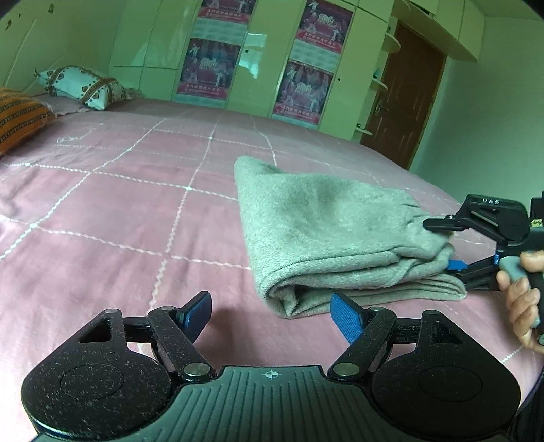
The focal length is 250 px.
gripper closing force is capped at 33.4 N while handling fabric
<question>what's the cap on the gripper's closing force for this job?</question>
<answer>the closing force is capped at 33.4 N.</answer>
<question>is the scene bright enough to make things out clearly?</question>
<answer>yes, it's evenly lit and easy to see.</answer>
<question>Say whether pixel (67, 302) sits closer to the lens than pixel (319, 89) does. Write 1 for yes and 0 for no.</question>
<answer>1</answer>
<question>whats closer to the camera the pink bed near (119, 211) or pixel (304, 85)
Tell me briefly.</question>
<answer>The pink bed near (119, 211) is closer.</answer>
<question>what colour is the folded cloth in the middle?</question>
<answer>it's a greyish green.</answer>
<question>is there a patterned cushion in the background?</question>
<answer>yes, there is</answer>
